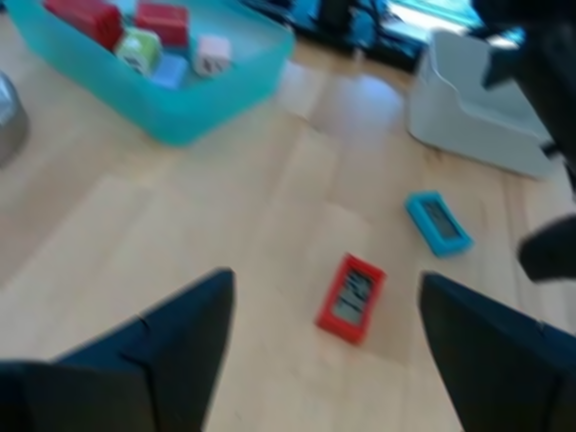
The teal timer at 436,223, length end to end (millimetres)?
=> Approx. 66 mm
